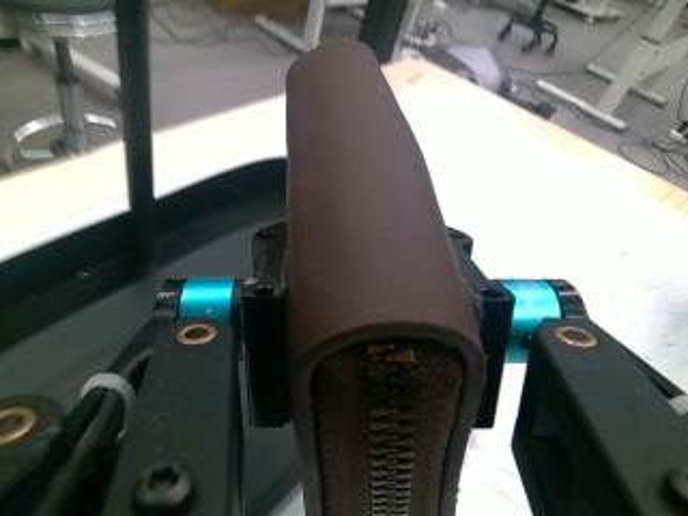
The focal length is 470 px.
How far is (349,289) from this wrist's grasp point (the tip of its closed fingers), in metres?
0.040

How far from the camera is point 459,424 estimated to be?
77 millimetres

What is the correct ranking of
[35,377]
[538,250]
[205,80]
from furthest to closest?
[205,80], [538,250], [35,377]

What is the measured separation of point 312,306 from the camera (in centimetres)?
7.5

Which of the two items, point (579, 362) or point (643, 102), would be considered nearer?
point (579, 362)

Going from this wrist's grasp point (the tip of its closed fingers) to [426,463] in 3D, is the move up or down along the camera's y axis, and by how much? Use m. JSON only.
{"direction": "down", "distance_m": 0.027}

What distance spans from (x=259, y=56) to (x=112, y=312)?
6.741 feet

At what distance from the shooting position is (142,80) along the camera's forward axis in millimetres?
178

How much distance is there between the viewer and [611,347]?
0.076m

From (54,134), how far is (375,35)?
0.918 m

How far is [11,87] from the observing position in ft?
4.651

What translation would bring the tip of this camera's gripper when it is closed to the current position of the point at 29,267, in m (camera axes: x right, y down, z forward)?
(-0.144, -0.003, 0.086)

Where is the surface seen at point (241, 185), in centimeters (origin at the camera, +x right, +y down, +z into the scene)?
(-6.4, -4.5, 28.8)

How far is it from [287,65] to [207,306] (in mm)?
2151

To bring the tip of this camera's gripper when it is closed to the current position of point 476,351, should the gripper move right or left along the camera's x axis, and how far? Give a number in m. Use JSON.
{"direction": "right", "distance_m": 0.017}

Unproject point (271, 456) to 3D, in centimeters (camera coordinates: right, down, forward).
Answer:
(-3.0, 8.2, 19.1)

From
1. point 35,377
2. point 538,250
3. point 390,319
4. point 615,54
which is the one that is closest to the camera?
point 390,319

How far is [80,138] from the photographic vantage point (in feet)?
3.503

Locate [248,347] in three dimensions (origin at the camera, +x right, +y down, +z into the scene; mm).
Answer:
(-17, 16, 84)

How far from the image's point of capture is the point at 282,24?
2.320 m

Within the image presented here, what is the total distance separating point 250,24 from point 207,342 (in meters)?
2.553

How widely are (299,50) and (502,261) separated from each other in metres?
2.109

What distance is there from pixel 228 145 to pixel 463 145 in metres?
0.216

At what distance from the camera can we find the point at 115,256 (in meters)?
0.236

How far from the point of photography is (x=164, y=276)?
245 millimetres

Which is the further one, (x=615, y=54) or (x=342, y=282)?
(x=615, y=54)

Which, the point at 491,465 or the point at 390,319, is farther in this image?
the point at 491,465
